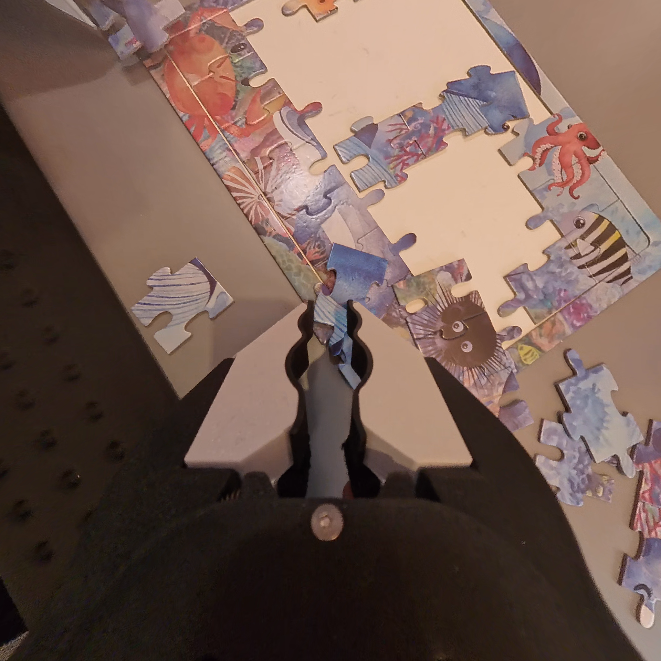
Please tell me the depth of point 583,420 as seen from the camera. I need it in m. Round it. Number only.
0.16
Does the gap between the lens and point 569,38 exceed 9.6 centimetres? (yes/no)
yes
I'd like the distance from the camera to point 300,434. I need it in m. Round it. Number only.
0.07
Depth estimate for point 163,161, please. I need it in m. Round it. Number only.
0.17
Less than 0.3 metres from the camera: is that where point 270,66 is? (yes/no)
yes
